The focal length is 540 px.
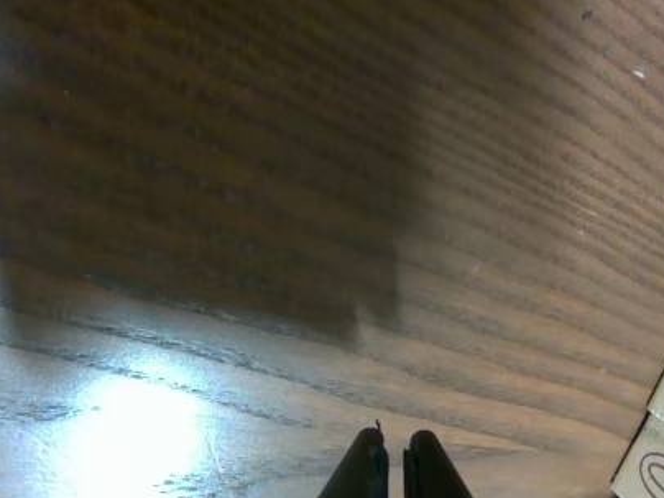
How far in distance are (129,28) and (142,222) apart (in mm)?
29

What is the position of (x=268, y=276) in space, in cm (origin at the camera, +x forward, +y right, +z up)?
(10.2, -1.1, -0.5)

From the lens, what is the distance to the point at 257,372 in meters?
0.109

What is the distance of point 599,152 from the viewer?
0.375 feet

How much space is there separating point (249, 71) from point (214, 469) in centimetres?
8.0

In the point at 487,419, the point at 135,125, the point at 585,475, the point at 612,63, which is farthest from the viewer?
the point at 585,475

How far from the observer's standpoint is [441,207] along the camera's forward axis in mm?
108

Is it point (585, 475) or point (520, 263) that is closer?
point (520, 263)

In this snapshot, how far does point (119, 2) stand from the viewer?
3.18 inches

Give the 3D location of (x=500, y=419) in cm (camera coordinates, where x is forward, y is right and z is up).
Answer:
(13.5, 4.4, -4.5)

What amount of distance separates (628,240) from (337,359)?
79 millimetres

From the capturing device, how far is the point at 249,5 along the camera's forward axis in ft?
0.281

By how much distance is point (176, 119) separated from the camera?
0.088m

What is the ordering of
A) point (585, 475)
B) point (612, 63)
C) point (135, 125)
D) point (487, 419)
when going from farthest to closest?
point (585, 475) → point (487, 419) → point (612, 63) → point (135, 125)

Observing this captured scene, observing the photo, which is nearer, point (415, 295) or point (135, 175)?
point (135, 175)

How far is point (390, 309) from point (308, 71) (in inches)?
1.98

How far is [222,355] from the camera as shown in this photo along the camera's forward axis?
10.5cm

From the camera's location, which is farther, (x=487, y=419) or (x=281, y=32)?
(x=487, y=419)

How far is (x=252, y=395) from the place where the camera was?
0.362 ft

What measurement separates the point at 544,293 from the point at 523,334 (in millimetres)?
12

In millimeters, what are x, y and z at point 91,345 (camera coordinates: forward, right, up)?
(97, -41, -17)

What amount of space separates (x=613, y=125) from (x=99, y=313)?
11.0 centimetres

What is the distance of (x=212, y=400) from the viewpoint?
0.108m
